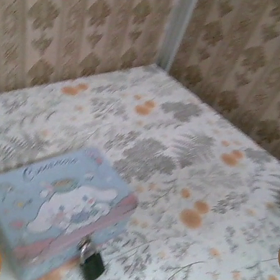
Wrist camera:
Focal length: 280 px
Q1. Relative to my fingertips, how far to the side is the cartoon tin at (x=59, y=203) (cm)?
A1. 9.9 centimeters to the left

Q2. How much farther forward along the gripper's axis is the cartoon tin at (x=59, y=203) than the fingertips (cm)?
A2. 22.6 centimeters

